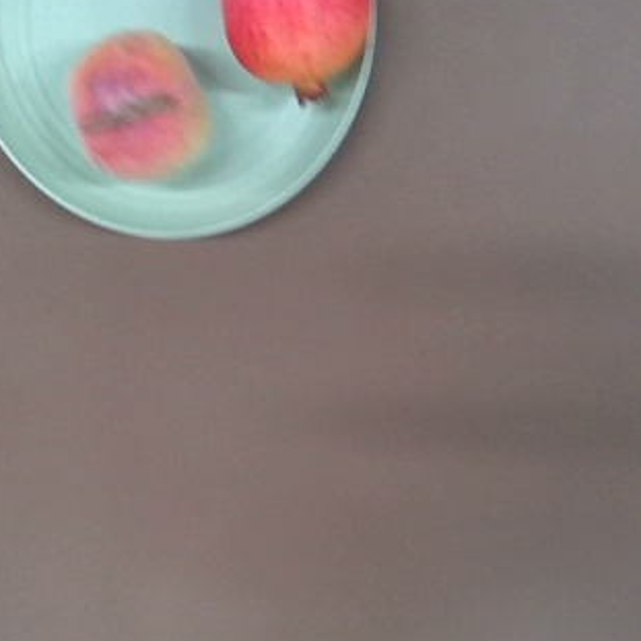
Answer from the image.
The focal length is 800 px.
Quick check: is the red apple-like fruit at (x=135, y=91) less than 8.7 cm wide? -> Yes
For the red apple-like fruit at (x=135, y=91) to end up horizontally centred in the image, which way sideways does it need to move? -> right
